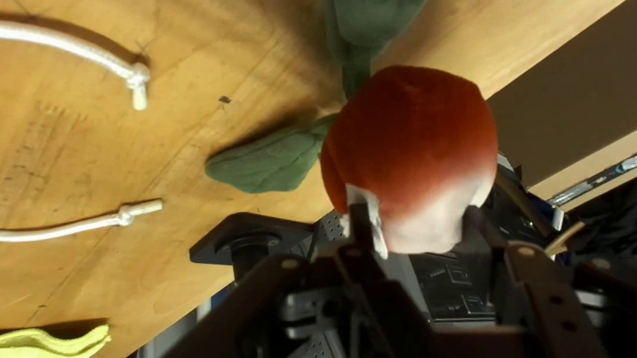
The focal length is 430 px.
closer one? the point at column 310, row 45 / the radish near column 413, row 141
radish near column 413, row 141
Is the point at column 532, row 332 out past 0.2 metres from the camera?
no
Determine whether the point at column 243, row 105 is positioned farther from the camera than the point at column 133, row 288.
no
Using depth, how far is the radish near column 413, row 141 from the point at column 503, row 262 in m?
0.051
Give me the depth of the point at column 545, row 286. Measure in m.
0.100
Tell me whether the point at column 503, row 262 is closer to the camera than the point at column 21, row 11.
yes
